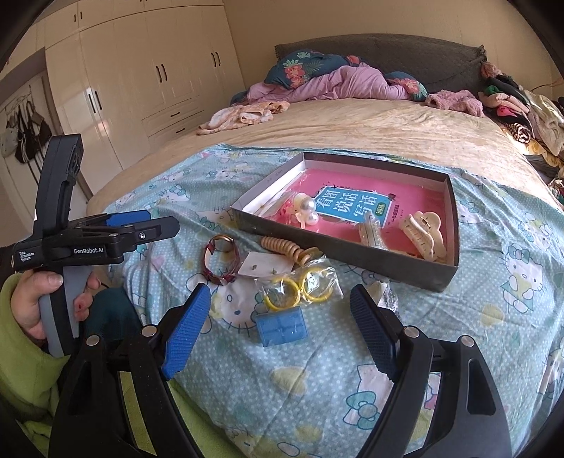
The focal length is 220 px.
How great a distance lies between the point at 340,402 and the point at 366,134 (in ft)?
2.185

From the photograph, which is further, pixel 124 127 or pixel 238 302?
pixel 124 127

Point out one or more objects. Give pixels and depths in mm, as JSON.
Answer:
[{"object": "box", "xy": [338, 246], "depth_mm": 228}, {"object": "pink book", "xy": [352, 206], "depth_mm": 315}]

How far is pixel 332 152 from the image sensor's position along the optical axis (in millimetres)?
495

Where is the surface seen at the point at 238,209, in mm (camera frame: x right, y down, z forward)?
(-58, -30, 298)

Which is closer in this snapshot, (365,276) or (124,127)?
(365,276)

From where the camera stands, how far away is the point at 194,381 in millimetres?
183

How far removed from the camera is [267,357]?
0.592 feet

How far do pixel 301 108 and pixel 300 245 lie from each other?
1153mm

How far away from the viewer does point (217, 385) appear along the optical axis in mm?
171

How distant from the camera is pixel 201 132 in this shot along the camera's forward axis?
107.7 cm

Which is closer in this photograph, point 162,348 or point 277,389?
point 162,348

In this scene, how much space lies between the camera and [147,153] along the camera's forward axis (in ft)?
6.021

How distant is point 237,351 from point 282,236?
14.7 cm

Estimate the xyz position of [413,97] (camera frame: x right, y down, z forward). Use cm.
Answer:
(89.8, -90.7, 104.2)

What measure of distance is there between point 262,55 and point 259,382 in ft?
9.930

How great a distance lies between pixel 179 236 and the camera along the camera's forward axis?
1.130ft

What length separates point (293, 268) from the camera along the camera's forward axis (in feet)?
0.808
